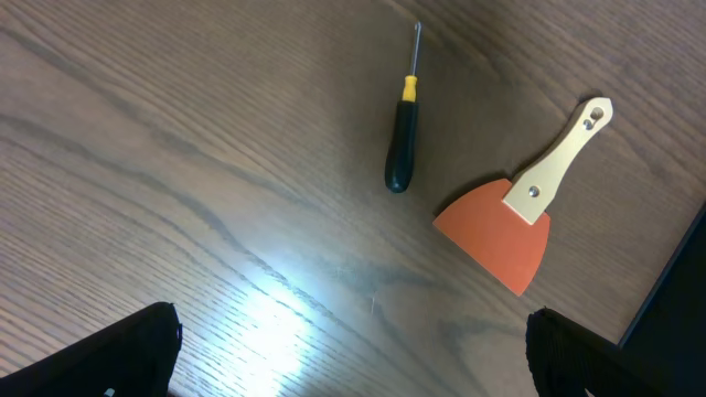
Suppose the beige handle gets nudged to the right in the picture; would it end up more centred?
No
If only the left half of the picture were kept, would the blade be cropped out?
Yes
To approach the beige handle from its side facing away from the gripper, should you come in from the left or right, in the camera's view?
Right
